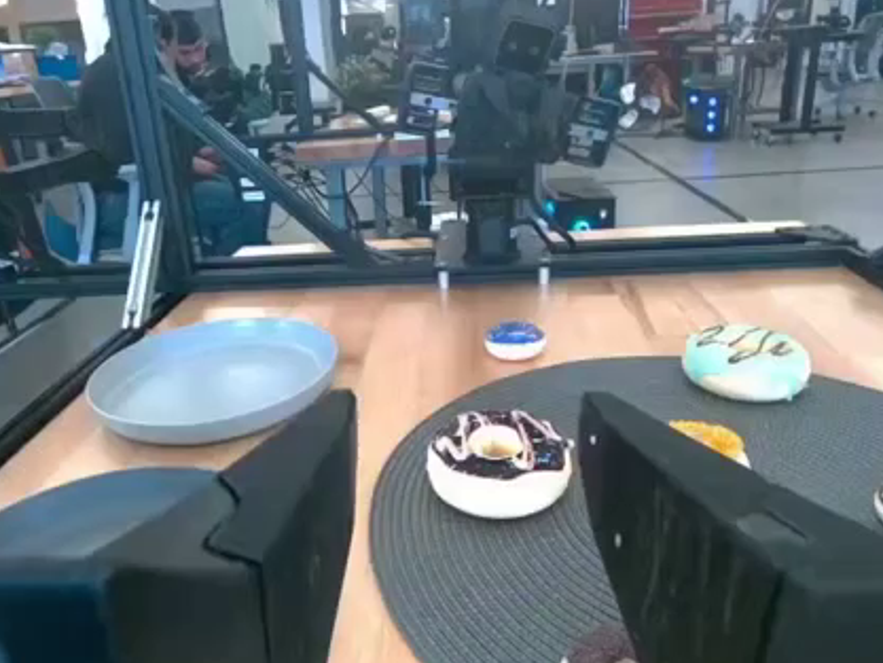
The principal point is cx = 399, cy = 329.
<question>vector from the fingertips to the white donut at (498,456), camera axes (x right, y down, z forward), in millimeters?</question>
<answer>(45, 52, 266)</answer>
